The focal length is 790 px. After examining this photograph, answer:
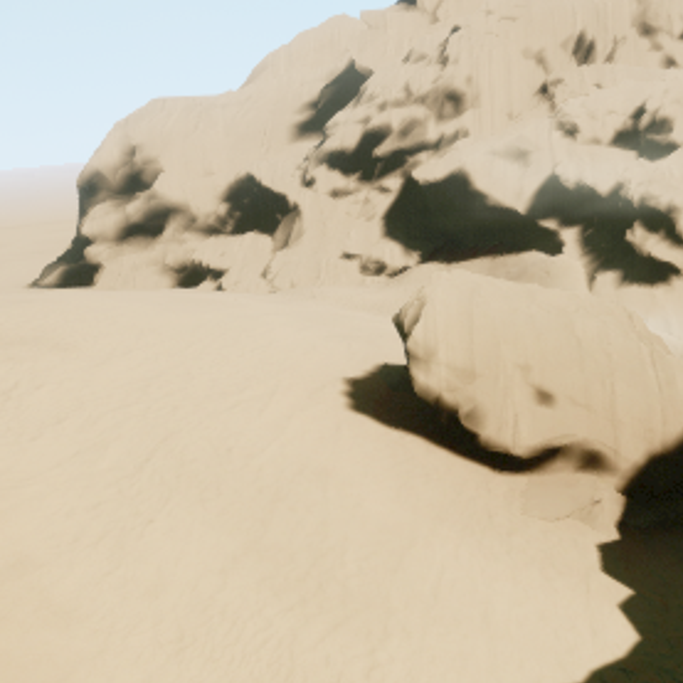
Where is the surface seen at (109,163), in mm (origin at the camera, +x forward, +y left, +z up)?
(79059, 21225, 16005)

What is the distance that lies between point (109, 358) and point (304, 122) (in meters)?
53.6

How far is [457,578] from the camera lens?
15.9m

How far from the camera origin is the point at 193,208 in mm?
73226

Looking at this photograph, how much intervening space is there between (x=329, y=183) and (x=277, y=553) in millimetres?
50983

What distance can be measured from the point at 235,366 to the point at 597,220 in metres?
27.7

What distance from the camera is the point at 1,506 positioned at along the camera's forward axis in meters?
16.6

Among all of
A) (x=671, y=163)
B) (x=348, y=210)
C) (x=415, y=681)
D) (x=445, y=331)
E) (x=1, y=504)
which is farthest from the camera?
(x=348, y=210)

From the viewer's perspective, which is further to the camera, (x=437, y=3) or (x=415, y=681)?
(x=437, y=3)

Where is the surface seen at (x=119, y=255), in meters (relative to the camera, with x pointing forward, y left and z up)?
(77.64, 20.31, 7.53)

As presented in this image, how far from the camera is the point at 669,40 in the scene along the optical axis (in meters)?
63.5

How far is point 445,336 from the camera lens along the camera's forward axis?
22.6 m

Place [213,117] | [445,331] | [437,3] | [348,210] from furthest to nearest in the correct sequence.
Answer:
[213,117] → [437,3] → [348,210] → [445,331]

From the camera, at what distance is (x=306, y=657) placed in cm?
1316

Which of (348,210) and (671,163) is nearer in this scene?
(671,163)

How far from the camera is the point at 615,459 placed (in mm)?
20682

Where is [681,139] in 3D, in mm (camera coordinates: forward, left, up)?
(45256, -19558, 11349)

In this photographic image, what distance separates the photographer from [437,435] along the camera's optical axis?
76.6ft

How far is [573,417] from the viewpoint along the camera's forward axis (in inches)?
821

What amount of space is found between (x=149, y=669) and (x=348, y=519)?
602 cm

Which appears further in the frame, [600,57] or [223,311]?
[600,57]

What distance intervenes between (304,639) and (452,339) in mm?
11130

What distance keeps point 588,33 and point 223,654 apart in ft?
197
